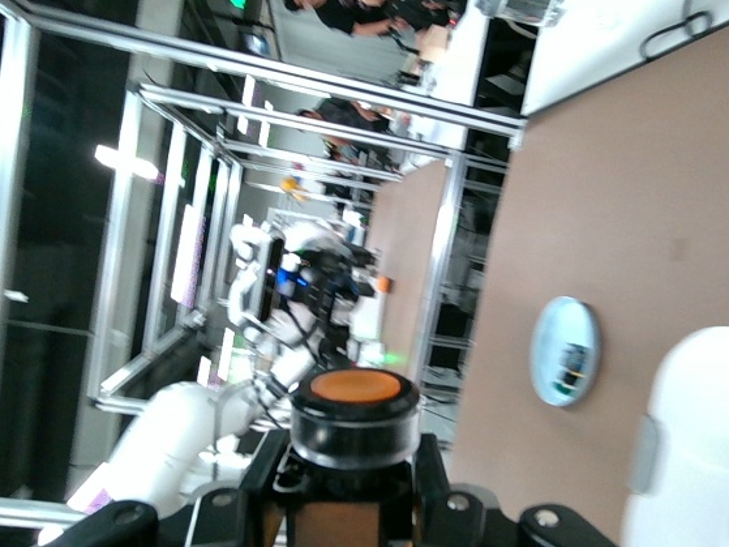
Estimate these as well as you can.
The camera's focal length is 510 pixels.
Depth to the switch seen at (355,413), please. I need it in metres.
About 0.128 metres.
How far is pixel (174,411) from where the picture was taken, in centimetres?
About 62.0 centimetres.
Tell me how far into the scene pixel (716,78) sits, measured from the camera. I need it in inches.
About 24.1 inches.
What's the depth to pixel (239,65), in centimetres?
About 118.2 centimetres.
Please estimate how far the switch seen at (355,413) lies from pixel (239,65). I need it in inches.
About 47.5 inches.
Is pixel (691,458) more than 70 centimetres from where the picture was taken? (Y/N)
N.
